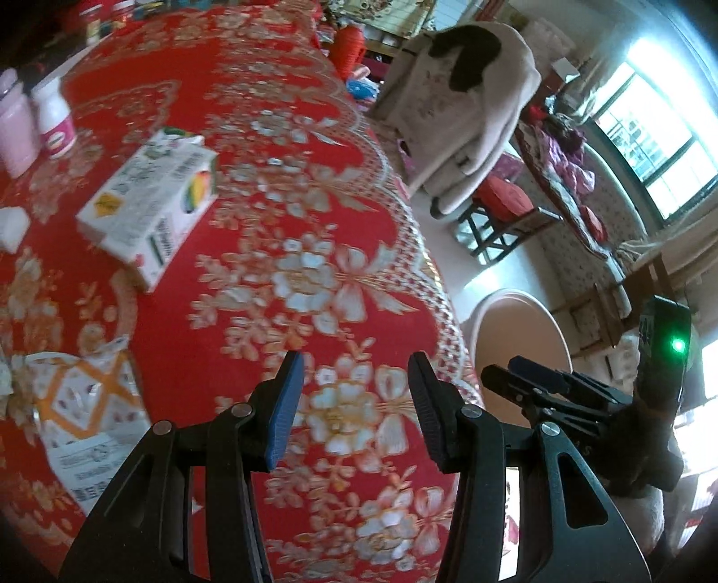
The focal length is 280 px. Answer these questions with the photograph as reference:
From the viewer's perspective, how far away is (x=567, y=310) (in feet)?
5.487

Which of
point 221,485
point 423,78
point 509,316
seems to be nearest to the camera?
point 221,485

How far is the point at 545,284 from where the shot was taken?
168.0cm

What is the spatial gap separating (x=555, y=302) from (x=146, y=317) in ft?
7.240

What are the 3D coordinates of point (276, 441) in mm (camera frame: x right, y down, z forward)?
(-23, 44, 70)

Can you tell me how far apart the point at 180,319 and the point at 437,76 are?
2.918ft

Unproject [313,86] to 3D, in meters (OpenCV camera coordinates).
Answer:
(-0.066, -0.323, 0.341)

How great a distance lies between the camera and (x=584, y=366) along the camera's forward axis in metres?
1.514

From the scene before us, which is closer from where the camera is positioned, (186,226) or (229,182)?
(186,226)

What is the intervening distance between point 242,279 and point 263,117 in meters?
0.220

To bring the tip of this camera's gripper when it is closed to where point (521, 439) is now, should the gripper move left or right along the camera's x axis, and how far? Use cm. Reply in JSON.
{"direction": "right", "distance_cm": 5.2}

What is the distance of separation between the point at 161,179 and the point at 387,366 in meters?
0.210

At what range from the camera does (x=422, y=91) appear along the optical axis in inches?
27.22

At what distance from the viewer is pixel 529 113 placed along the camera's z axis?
1.847 m

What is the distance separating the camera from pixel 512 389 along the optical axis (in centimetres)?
15.6

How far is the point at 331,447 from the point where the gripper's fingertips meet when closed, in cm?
7.4

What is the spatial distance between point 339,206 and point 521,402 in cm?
21.9

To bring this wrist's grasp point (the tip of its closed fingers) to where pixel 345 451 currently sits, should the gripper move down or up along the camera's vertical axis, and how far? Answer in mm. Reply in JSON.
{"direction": "down", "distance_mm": 70}

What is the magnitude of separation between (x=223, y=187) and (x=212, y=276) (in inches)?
3.54

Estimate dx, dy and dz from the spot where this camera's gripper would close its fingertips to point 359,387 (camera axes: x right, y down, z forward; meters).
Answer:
(0.003, 0.031, 0.054)

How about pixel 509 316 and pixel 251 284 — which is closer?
pixel 251 284

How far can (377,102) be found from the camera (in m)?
0.875

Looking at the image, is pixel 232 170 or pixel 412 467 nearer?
pixel 412 467

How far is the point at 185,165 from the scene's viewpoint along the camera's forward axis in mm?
151

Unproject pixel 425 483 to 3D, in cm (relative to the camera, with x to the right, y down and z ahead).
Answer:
(5.3, 14.3, 16.7)

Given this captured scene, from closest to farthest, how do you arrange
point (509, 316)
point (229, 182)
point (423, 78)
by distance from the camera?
1. point (229, 182)
2. point (509, 316)
3. point (423, 78)

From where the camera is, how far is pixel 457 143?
1.991 ft
